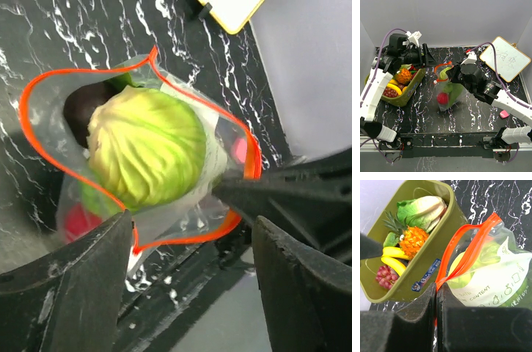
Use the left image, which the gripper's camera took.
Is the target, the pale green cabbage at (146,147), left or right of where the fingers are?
Left
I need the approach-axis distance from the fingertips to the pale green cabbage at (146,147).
7.6 centimeters
